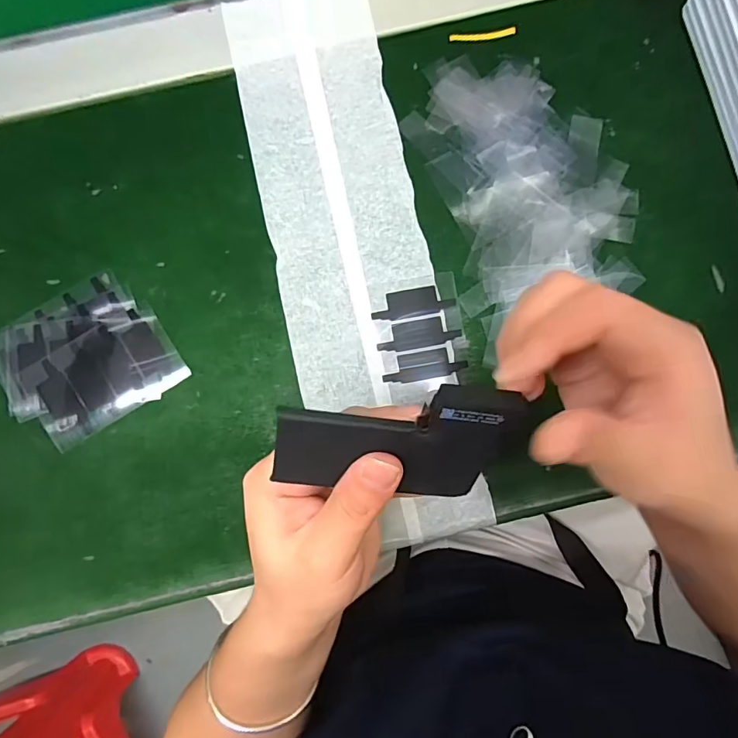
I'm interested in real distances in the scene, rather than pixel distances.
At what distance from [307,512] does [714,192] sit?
30.2 centimetres

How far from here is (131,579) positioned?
26.9 cm

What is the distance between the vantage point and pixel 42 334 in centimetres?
29.0

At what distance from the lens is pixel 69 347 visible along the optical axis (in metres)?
0.288

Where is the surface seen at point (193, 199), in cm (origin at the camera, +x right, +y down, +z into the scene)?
(-10.4, -10.1, 29.6)

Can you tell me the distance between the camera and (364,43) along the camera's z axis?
0.989 ft

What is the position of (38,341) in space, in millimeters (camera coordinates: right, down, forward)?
(-193, -15, 289)

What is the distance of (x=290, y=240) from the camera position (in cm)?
29.1

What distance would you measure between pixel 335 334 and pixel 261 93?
15.5cm

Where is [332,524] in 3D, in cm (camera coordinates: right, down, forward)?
(-1.4, 5.9, 18.0)

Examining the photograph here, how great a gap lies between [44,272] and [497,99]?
0.291 metres

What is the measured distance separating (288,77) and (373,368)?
18.5 cm

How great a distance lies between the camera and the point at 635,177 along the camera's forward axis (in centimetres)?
28.5

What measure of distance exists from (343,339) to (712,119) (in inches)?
10.17

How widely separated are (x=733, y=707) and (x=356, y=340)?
0.855ft

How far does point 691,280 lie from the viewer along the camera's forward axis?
279mm

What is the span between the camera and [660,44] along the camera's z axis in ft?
0.961

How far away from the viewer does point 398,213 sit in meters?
0.290

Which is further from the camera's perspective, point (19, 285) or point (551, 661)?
point (19, 285)
